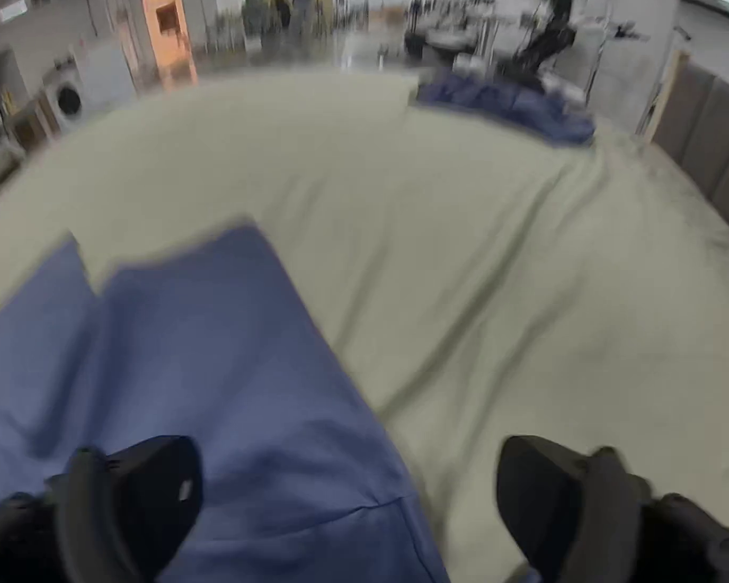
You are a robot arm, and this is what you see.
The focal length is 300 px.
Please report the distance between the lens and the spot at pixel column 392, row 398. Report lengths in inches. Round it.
6 inches.
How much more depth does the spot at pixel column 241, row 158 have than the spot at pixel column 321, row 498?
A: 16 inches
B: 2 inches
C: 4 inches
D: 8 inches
D
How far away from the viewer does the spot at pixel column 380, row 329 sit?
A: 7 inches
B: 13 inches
A
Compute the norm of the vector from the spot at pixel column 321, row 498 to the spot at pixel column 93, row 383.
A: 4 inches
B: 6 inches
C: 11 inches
B
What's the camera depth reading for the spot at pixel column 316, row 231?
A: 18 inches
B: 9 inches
B
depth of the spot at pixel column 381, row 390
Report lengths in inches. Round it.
6 inches.
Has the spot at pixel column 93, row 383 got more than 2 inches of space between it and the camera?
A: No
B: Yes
B
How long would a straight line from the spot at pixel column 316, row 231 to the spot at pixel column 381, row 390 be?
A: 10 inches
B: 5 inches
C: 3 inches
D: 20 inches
B
